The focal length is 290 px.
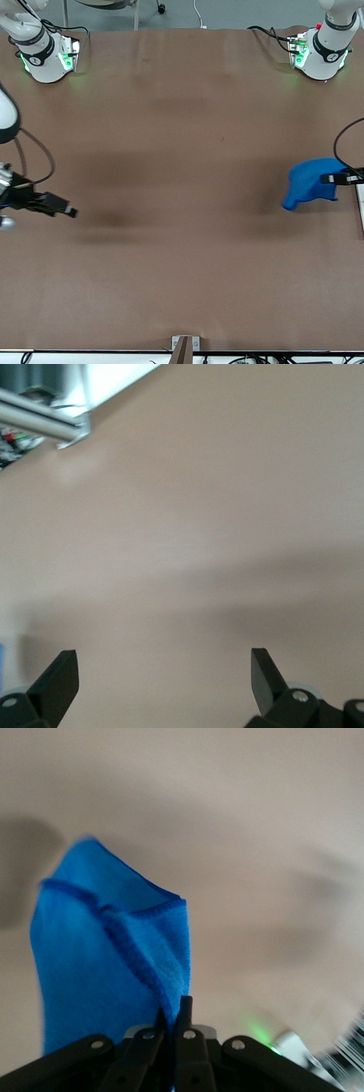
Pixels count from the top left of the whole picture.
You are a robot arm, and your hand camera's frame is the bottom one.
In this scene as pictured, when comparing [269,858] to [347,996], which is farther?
[347,996]

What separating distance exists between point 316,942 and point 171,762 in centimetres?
65.9

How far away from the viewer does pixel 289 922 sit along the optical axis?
703mm

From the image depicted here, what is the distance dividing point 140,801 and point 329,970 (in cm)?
87.5

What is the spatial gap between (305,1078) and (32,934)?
327mm

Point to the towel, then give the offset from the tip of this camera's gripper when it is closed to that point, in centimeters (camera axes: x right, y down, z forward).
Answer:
(108, 956), offset (-5.3, -2.8, 6.7)

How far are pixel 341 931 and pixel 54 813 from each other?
848 millimetres

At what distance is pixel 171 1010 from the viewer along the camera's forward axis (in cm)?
13.7

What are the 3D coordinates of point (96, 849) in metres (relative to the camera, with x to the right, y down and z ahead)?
(-0.108, -0.077, 0.377)

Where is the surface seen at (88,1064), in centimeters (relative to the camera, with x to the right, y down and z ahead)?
(-3.3, 5.4, 10.4)

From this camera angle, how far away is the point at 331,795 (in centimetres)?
56.8

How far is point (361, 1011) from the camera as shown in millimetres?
1414

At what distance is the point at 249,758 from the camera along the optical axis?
439 mm

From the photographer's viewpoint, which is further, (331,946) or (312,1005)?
(312,1005)

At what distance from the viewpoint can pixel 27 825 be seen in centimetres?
33.9

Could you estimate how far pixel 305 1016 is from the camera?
1053 millimetres

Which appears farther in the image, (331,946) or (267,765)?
(331,946)

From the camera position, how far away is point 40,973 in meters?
0.313
